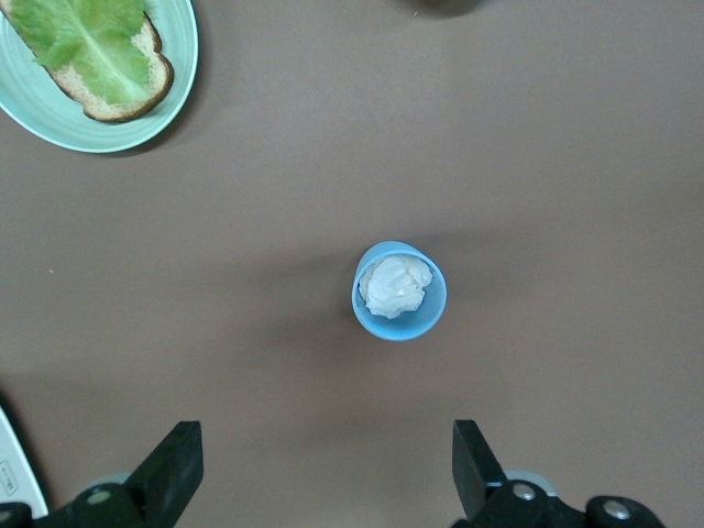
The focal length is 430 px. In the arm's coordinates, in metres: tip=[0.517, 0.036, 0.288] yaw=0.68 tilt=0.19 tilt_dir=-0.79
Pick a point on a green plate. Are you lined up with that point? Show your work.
Green plate: at (33, 99)
Where the gripper would land: (339, 253)
Offset right in the picture ~ -0.277 m
Offset up in the picture ~ 0.155 m
Picture right, in the arm's axes = (cos(yaw), sin(yaw)) = (cos(0.68), sin(0.68)) = (0.778, 0.629)
Picture up, in the arm's axes = (-sin(yaw), cos(yaw)) = (-0.629, 0.778)
Move = offset right * picture right + offset up * picture up = -0.277 * (0.778, 0.629) + 0.155 * (-0.629, 0.778) = (-0.313, -0.054) m
New position = tip + move = (0.517, 0.036) + (-0.313, -0.054) = (0.204, -0.018) m
Distance to move = sqrt((-0.313)**2 + (-0.054)**2) = 0.318 m
Lined up (within 0.02 m)? 0.318 >= 0.02, so no
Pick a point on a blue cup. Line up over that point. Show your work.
Blue cup: at (409, 325)
Where the gripper would land: (339, 253)
Offset right in the picture ~ 0.063 m
Offset up in the picture ~ -0.050 m
Picture right, in the arm's axes = (cos(yaw), sin(yaw)) = (cos(0.68), sin(0.68)) = (0.778, 0.629)
Picture up, in the arm's axes = (-sin(yaw), cos(yaw)) = (-0.629, 0.778)
Move = offset right * picture right + offset up * picture up = 0.063 * (0.778, 0.629) + (-0.050) * (-0.629, 0.778) = (0.080, 0.001) m
New position = tip + move = (0.517, 0.036) + (0.080, 0.001) = (0.597, 0.037) m
Distance to move = sqrt(0.080**2 + 0.001**2) = 0.080 m
Lined up already (within 0.02 m)? 0.080 >= 0.02, so no
